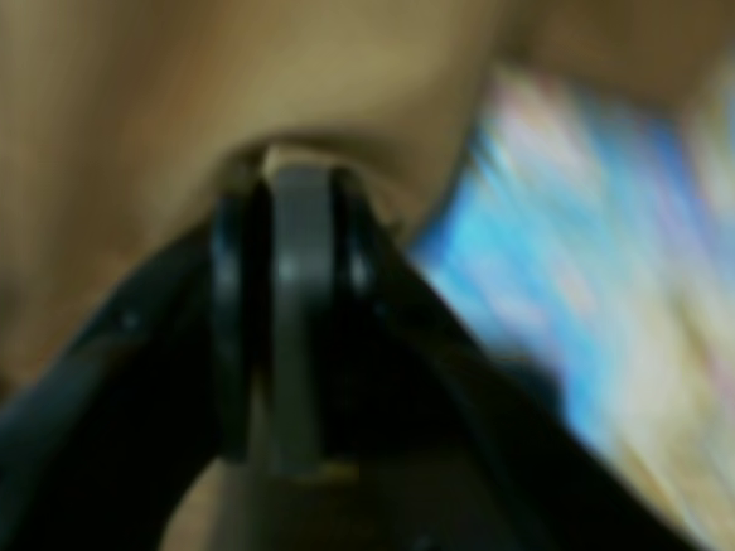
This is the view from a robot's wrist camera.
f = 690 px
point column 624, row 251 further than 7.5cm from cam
Yes.
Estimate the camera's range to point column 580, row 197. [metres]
About 0.160m.
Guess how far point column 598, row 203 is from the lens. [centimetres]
About 16.0cm.
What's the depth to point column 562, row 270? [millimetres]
About 162mm.
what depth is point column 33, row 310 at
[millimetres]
About 161mm.
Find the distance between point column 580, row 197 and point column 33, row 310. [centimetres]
About 13.2cm.
